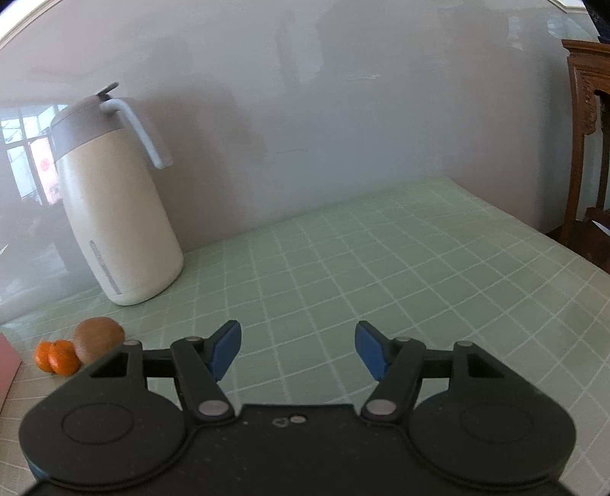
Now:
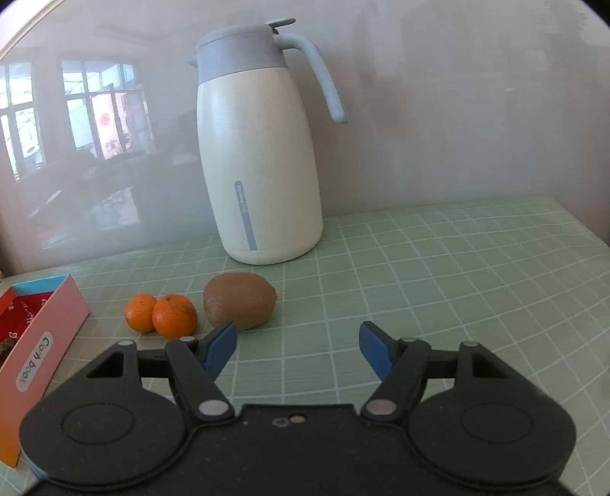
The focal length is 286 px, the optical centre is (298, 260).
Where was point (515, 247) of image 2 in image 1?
[373, 247]
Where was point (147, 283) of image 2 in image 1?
[57, 331]
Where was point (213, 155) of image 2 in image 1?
[74, 220]
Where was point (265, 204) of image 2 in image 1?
[116, 255]
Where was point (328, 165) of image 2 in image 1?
[188, 201]
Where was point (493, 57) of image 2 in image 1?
[348, 48]
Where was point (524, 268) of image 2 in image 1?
[374, 270]
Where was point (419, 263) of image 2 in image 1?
[255, 284]
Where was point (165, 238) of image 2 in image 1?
[76, 288]
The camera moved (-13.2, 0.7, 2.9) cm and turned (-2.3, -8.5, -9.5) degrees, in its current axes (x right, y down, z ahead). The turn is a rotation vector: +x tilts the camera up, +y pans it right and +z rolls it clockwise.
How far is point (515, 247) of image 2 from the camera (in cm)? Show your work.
Match in image 1: (373, 247)
Lens distortion: too large to triangulate
Depth by eye ≈ 27.6 cm
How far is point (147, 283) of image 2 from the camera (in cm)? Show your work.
Match in image 1: (57, 331)
Lens distortion: too large to triangulate
Depth by eye ≈ 33.0 cm
